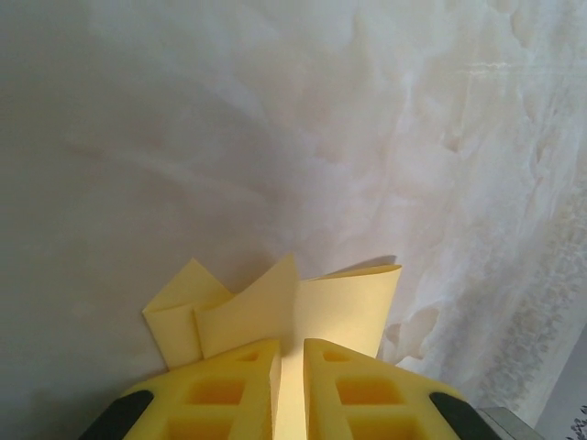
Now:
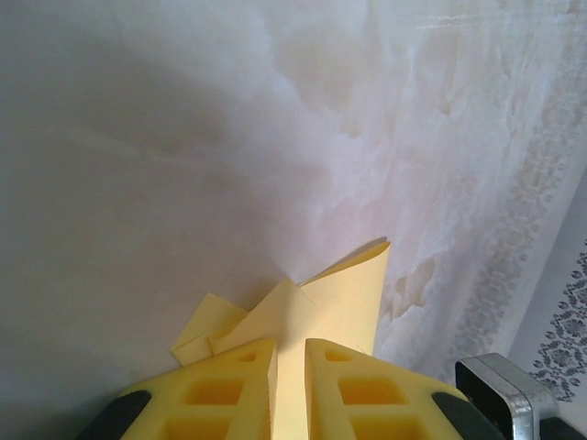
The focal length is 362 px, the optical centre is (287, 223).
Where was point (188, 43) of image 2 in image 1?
[123, 38]
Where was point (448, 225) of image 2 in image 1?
[456, 273]
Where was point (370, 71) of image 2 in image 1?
[355, 94]
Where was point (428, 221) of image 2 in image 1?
[430, 265]
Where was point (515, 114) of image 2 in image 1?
[542, 160]
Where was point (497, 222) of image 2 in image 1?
[519, 275]
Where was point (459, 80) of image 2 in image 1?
[469, 115]
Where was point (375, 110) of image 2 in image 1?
[361, 136]
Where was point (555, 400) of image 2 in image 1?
out of view
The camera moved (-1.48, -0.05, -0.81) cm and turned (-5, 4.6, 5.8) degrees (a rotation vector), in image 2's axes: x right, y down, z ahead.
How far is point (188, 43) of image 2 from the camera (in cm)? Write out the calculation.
Match in image 1: (123, 38)
Lens distortion: small
With the camera's turn undone = (123, 38) rotated by (5, -4.6, -5.8) degrees = (56, 8)
Parallax in x = 56 − 188 = -132 px
Pixels from centre = 56 − 287 = -231 px
Depth = (focal length × move right − pixels from centre × move ahead) ÷ parallax = (362 × (-1.48) − (-231) × (-0.81)) ÷ (-132) = (-535.76 − 187.11) ÷ (-132) = -722.87 ÷ (-132) = 5.5 cm
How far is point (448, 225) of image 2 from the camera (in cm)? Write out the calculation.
Match in image 1: (456, 273)
Lens distortion: small
With the camera's turn undone = (456, 273) rotated by (5, -4.6, -5.8) degrees = (423, 225)
Parallax in x = 423 − 448 = -25 px
Pixels from centre = 423 − 287 = 136 px
Depth = (focal length × move right − pixels from centre × move ahead) ÷ parallax = (362 × (-1.48) − 136 × (-0.81)) ÷ (-25) = (-535.76 − (-110.16)) ÷ (-25) = -425.6 ÷ (-25) = 17.0 cm
